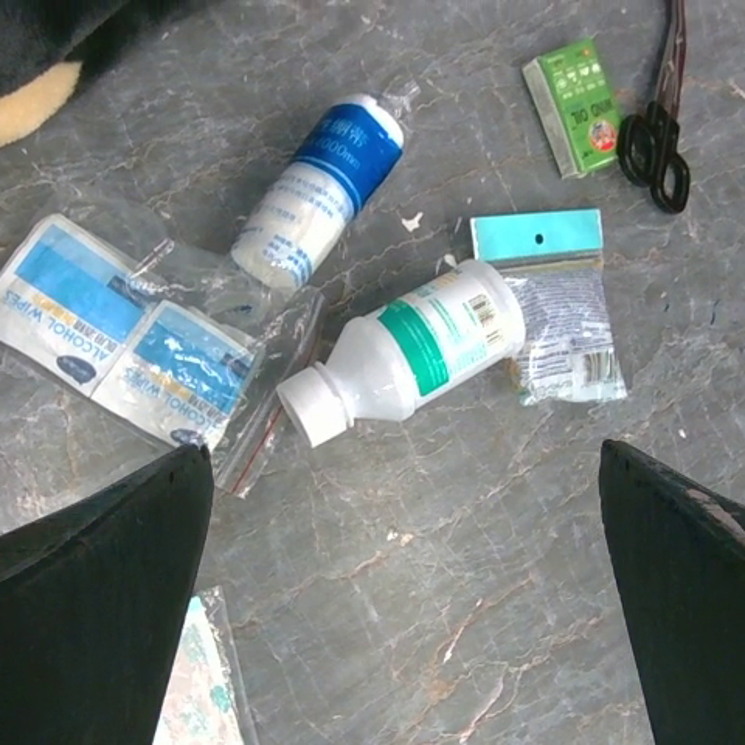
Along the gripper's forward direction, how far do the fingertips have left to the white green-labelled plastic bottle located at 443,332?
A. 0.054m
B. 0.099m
B.
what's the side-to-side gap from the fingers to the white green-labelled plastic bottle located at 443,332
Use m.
Right 0.015m
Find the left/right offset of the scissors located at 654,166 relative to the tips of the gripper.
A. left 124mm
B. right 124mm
B.
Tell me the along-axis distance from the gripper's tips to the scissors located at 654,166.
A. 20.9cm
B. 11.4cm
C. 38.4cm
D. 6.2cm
A.
